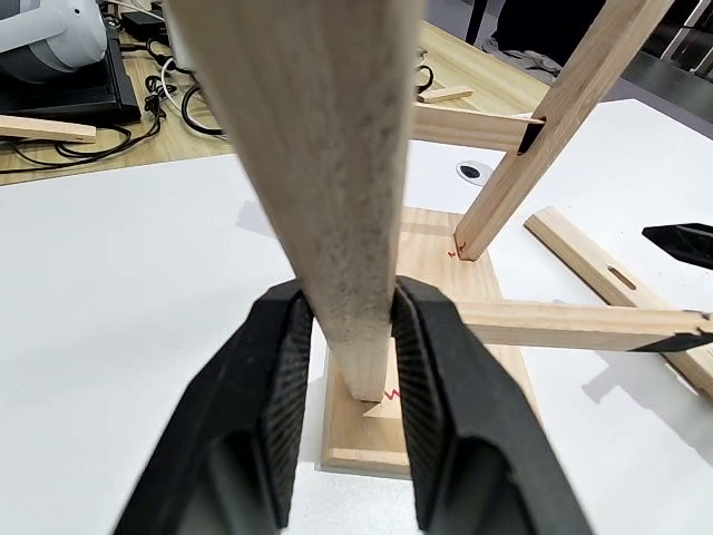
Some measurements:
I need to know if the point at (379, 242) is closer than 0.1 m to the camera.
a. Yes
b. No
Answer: a
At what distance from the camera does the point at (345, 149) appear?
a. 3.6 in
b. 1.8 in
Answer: b
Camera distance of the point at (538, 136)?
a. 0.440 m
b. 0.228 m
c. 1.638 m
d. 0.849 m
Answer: b
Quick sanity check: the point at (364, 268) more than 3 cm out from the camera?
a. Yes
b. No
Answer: a
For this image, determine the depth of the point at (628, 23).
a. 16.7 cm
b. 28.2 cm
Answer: a
